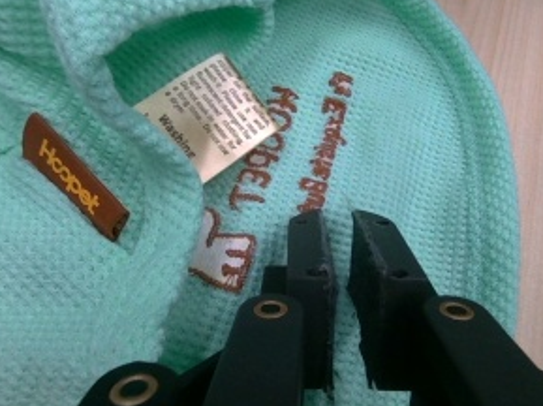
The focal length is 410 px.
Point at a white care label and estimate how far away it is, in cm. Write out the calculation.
Location: (207, 109)
Edges: (178, 77), (237, 159)
Size in the image = √((237 − 178)² + (159 − 77)²) = 101 px
Physical size ≈ 2.3 cm
Distance = focal length × physical size / size in the image = 410 × 2.3 / 101 = 9.3 cm
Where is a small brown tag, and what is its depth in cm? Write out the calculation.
Location: (49, 153)
Edges: (25, 128), (123, 227)
Size in the image = √((123 − 25)² + (227 − 128)²) = 139 px
Physical size ≈ 3.0 cm
Distance = focal length × physical size / size in the image = 410 × 3.0 / 139 = 8.8 cm
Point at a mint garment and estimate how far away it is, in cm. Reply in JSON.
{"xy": [40, 303], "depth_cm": 8.3}
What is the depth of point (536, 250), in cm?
13.1
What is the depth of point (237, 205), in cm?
9.5
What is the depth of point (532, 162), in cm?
14.2
